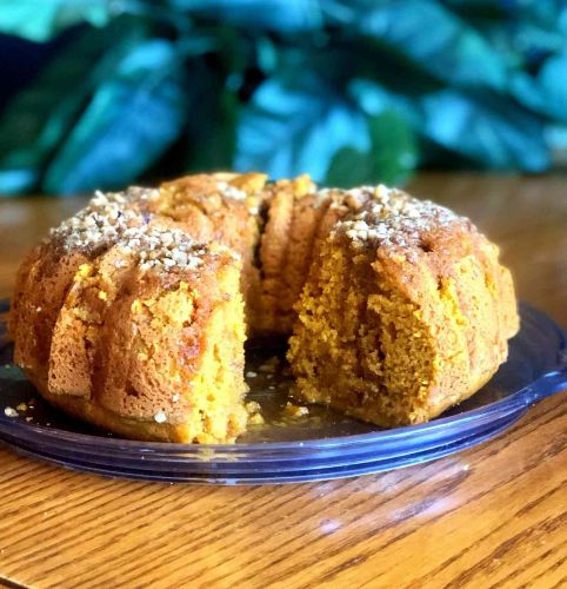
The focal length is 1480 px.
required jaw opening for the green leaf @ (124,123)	8.3 centimetres
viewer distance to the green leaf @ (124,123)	137.4 centimetres
